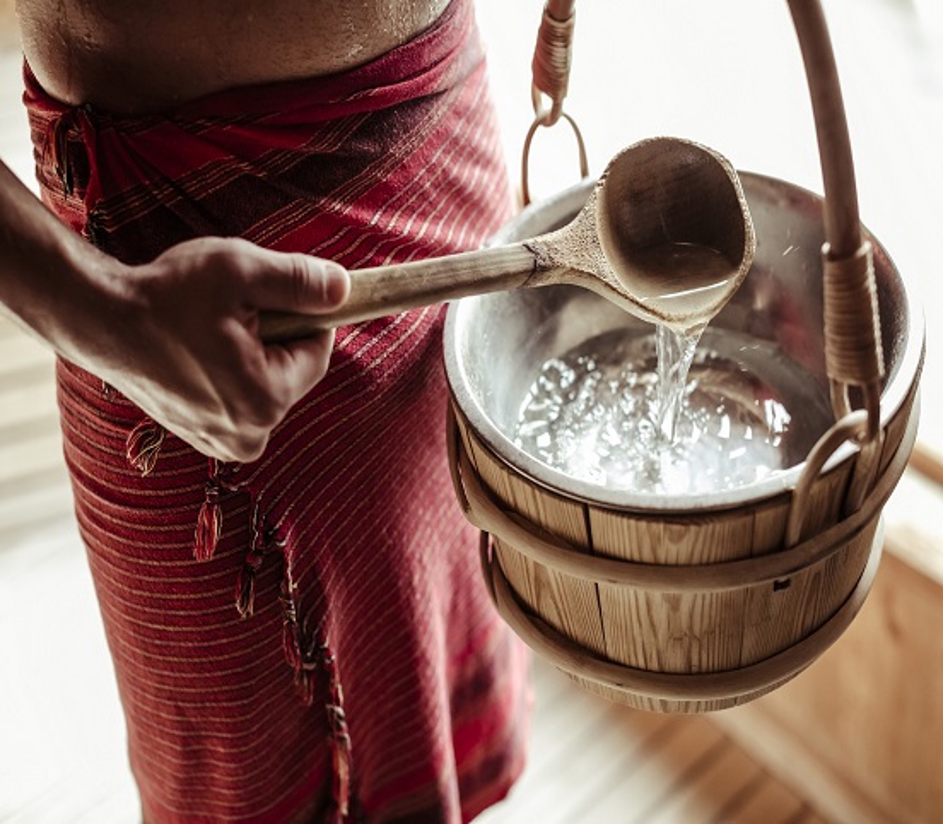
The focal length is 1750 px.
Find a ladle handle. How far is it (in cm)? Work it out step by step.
Position in the image: (410, 288)
Opposite edges: (260, 329), (533, 257)
Span in pixels = sqrt((533 - 260)**2 + (329 - 257)**2) = 282 px
True span ~ 14.6 cm
Distance = focal length * true span / span in pixels = 1750 * 14.6 / 282 = 90.6 cm
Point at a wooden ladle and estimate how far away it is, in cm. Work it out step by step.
Position in the image: (605, 250)
Opposite edges: (260, 329), (749, 212)
Span in pixels = sqrt((749 - 260)**2 + (329 - 212)**2) = 503 px
True span ~ 29.4 cm
Distance = focal length * true span / span in pixels = 1750 * 29.4 / 503 = 102.3 cm
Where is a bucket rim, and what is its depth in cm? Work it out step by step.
Position in the image: (673, 501)
Opposite edges: (455, 399), (923, 358)
Span in pixels = sqrt((923 - 455)**2 + (399 - 358)**2) = 470 px
True span ~ 25.0 cm
Distance = focal length * true span / span in pixels = 1750 * 25.0 / 470 = 93.1 cm
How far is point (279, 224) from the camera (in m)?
1.010
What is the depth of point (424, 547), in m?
1.206
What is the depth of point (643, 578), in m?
0.931
